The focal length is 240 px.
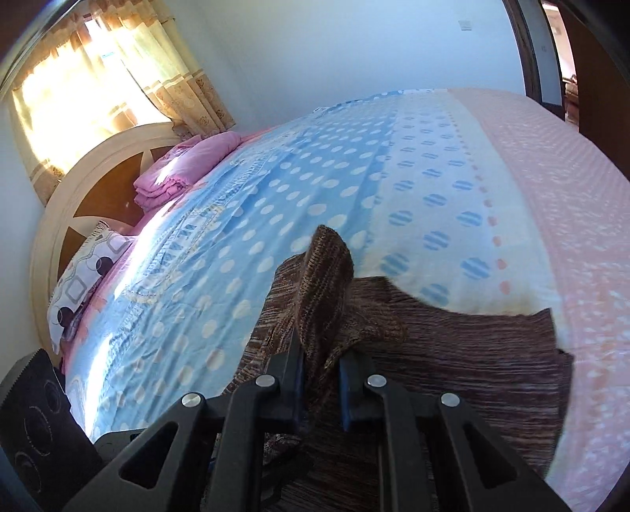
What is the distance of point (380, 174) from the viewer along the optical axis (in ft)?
1.233

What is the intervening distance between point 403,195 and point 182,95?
1.739 m

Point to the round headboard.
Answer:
[59,205]

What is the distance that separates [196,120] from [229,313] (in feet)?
5.377

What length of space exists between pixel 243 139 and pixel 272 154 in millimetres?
811

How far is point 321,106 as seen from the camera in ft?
5.868

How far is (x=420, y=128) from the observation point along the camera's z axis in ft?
1.545

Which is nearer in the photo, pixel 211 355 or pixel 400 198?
pixel 211 355

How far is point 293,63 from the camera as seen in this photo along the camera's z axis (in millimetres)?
1513

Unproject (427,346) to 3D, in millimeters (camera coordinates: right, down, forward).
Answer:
(84, 58, 166)

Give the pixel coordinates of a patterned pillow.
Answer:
(83, 272)

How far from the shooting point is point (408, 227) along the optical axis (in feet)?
0.907

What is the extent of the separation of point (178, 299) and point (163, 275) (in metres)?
0.126

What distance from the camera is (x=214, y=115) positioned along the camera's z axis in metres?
1.441

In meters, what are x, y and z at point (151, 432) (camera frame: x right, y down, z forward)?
(-0.048, 0.047, 0.046)

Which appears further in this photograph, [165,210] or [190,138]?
[190,138]

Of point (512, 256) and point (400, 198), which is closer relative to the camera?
point (512, 256)

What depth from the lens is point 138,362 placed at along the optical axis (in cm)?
30.2

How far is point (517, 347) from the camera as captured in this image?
128mm
